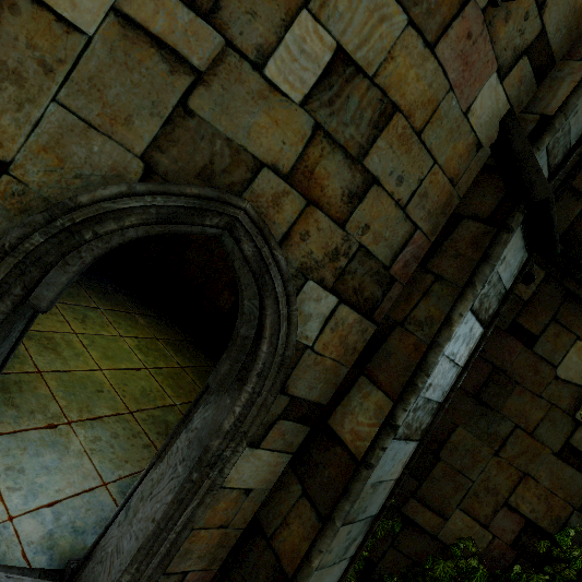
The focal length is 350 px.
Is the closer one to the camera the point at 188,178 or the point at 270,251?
the point at 188,178

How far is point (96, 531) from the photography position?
4.10 metres

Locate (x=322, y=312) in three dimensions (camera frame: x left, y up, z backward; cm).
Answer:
(-25, -17, -271)

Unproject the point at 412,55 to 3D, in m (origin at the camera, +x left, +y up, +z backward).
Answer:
(-0.81, 1.57, -2.30)

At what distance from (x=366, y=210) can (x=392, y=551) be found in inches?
172

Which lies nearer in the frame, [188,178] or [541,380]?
[188,178]

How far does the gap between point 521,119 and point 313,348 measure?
260cm

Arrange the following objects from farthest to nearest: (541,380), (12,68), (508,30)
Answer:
(541,380) → (508,30) → (12,68)

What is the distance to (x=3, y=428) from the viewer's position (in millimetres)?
4441

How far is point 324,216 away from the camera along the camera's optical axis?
7.92ft

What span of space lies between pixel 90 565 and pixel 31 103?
3.74 metres

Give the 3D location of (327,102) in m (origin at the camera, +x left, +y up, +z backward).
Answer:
(-0.23, 1.20, -2.19)

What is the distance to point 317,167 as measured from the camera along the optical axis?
228cm

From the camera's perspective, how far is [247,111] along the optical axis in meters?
2.06

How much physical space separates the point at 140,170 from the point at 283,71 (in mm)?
1035

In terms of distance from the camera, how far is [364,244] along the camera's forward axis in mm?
2661

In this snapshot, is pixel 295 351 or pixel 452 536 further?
pixel 452 536

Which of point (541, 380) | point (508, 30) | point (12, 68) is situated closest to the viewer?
point (12, 68)

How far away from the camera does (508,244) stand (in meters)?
2.75

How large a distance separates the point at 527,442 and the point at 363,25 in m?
4.93

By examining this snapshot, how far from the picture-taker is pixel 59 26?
183cm

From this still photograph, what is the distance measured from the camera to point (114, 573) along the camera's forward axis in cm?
282

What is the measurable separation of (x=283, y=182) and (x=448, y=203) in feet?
5.15
